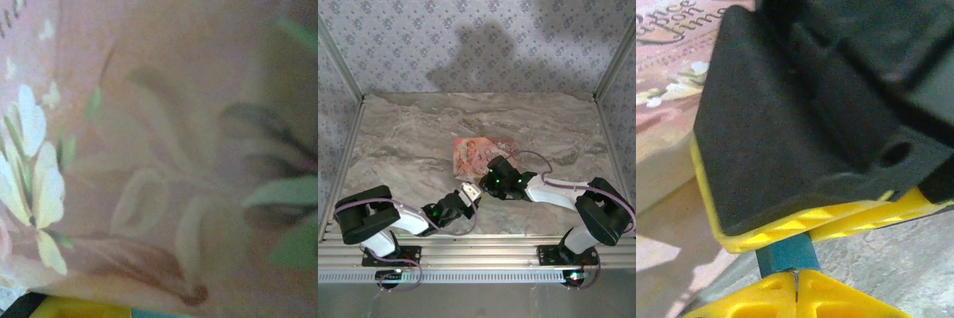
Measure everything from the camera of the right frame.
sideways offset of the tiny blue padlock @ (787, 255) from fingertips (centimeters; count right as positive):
-0.3
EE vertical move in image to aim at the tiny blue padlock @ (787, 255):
up
